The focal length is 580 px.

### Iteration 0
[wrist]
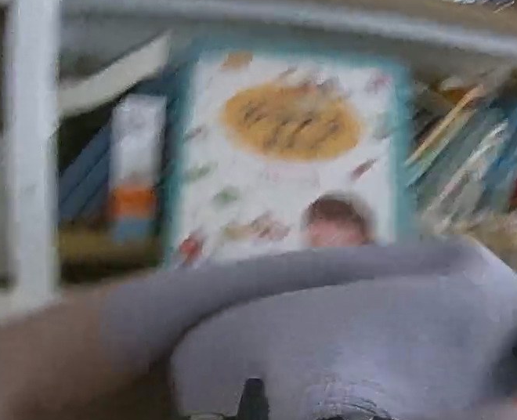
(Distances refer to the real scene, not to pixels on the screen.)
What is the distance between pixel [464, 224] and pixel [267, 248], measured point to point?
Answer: 0.304 m.
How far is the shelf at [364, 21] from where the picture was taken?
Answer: 0.711 m.

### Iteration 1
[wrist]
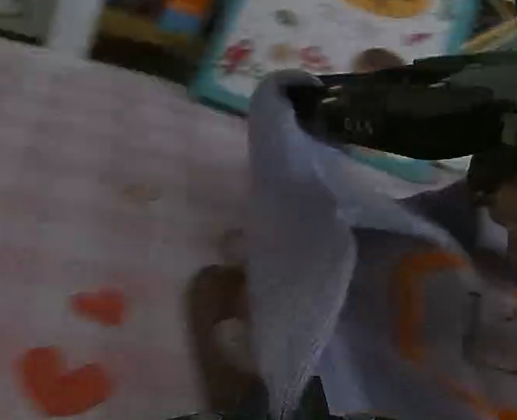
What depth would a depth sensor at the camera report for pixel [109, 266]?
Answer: 0.262 m.
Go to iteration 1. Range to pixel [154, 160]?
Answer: 0.386 m.

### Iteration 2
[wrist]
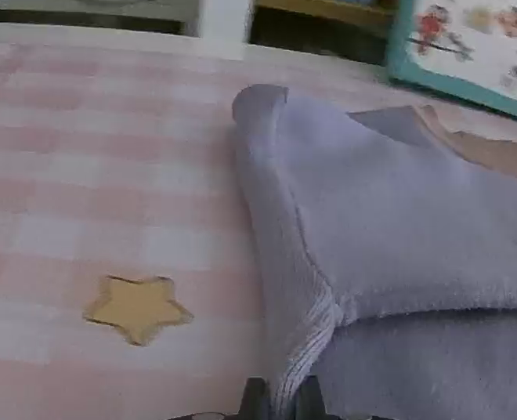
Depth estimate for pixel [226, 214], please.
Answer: 0.255 m.
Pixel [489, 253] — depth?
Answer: 0.226 m.
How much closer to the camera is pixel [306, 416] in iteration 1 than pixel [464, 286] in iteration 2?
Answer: 0.099 m.
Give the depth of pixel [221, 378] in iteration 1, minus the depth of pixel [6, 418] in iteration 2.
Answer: 0.073 m.
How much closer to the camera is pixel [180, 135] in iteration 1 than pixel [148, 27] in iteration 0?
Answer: 0.323 m.
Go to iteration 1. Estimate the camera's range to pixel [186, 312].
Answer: 0.254 m.
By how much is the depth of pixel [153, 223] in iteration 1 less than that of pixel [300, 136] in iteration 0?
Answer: 0.287 m.
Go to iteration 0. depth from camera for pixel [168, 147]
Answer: 0.592 m.
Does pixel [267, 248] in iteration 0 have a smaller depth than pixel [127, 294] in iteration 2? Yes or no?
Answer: No.
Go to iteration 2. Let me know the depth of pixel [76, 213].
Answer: 0.239 m.
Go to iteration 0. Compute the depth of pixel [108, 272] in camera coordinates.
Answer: 0.612 m.
